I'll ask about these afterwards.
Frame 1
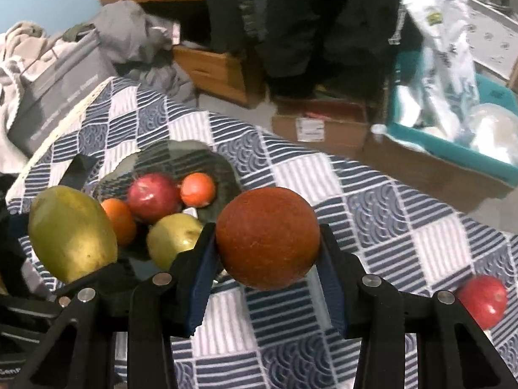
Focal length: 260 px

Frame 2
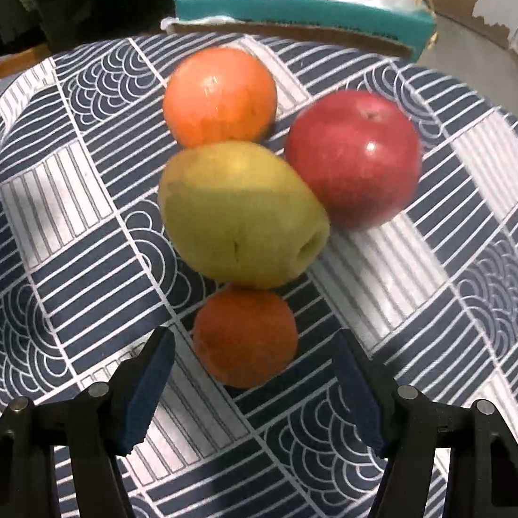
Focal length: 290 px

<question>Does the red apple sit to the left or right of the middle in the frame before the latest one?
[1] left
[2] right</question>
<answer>[1] left</answer>
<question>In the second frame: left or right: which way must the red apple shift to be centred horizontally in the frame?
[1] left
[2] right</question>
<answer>[1] left</answer>
